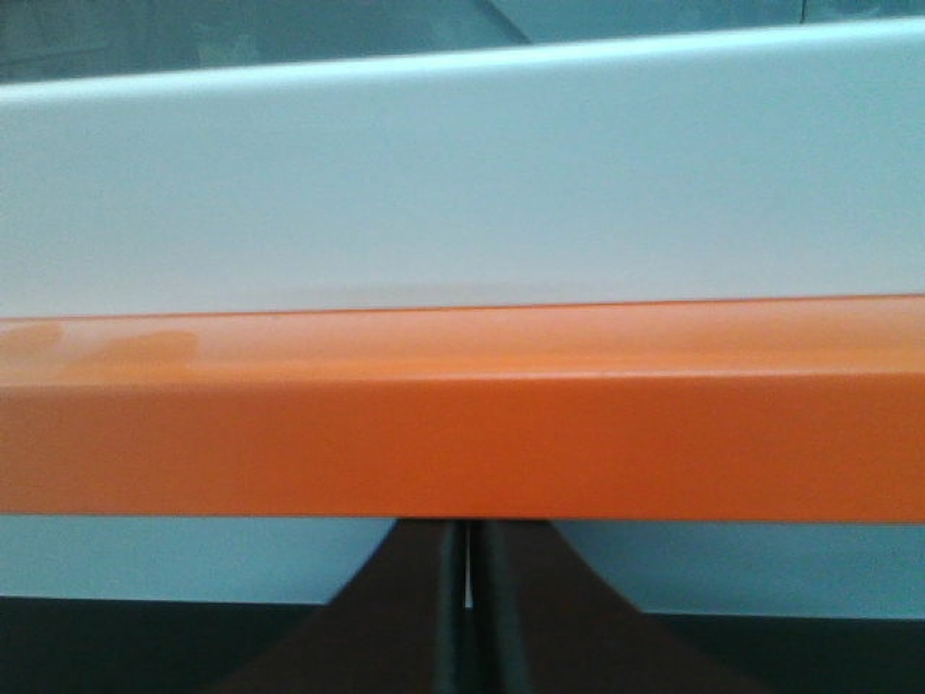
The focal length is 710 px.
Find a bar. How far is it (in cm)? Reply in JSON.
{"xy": [463, 420], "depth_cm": 8.7}
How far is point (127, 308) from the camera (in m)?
0.116
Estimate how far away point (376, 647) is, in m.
0.066
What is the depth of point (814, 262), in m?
0.102
